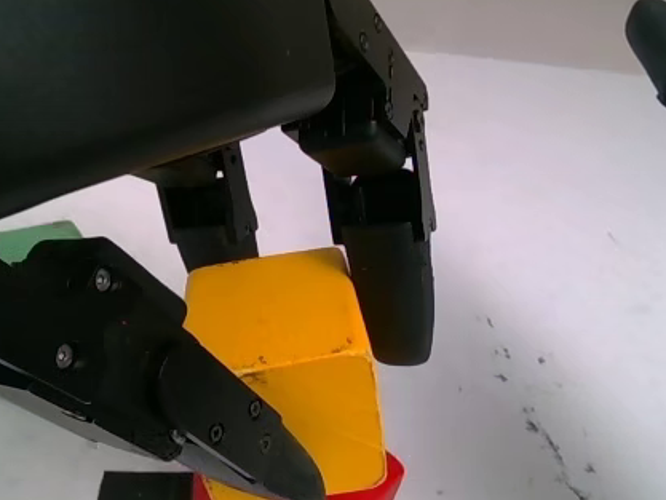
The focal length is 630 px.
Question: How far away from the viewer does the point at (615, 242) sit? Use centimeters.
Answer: Around 44.4 centimeters.

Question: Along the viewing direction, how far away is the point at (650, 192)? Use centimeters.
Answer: Around 52.0 centimeters.

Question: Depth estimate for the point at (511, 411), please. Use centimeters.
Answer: Around 29.5 centimeters.

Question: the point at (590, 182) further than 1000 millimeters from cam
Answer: No.

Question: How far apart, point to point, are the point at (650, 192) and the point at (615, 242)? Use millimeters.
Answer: Around 106 millimeters.

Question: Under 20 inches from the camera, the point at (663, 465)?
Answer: Yes.

